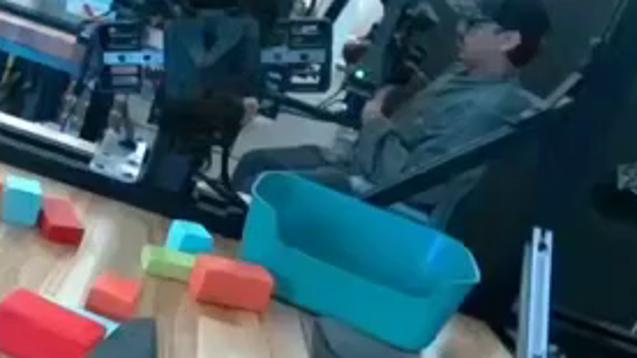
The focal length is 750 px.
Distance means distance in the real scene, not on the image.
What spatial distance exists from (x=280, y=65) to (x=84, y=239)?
21.8cm

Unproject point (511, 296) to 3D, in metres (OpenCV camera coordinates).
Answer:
(0.194, 0.124, 0.822)

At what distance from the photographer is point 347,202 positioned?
75.8cm

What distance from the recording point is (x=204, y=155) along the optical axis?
0.756m

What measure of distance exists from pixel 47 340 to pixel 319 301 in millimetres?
280

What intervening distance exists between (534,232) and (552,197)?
3.9 cm

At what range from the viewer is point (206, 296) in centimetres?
58.8

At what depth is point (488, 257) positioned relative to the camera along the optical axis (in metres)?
0.831

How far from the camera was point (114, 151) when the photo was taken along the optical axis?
809 mm

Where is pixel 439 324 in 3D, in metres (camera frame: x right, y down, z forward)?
(0.097, 0.122, 0.648)

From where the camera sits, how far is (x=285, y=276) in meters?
0.644

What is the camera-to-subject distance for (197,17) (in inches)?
22.21

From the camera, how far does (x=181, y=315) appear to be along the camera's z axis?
1.793 feet

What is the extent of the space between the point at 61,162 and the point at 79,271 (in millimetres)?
211

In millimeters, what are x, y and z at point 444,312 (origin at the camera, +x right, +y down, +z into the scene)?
(101, 112, 647)

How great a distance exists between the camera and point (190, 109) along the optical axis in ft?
2.419
